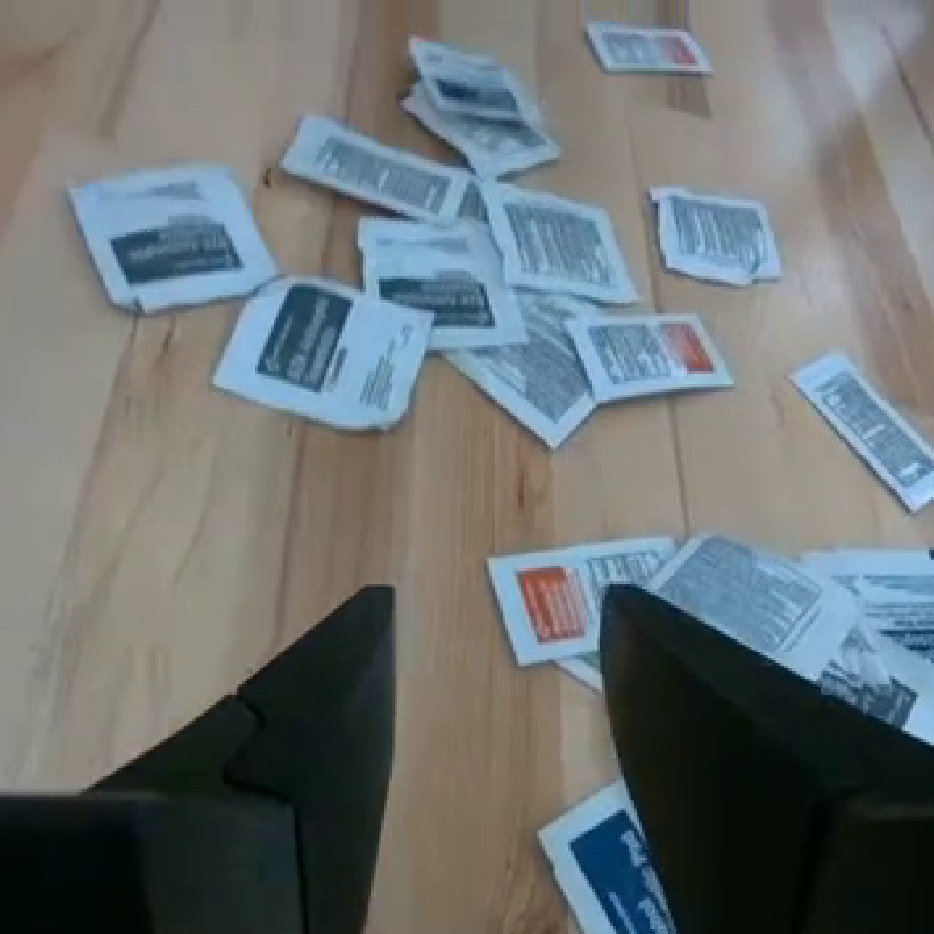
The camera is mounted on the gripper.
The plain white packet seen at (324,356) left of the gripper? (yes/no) yes
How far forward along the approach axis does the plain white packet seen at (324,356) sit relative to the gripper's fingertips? 161 mm along the approach axis.
